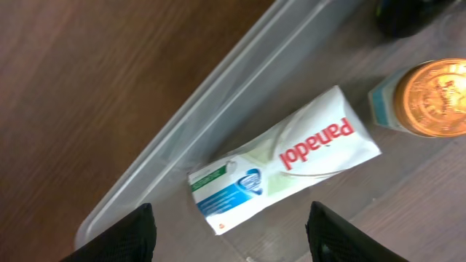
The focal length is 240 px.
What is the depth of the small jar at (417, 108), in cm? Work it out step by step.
True size ≈ 3.4 cm
Opposite edges: (417, 65), (417, 135)
Apparent size = 135 − 65 = 70 px
Distance from the camera = focal length × true size ÷ apparent size = 240 × 3.4 ÷ 70 = 11.7 cm
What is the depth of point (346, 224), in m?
0.073
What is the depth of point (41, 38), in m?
0.253
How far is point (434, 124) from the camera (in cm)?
11.5
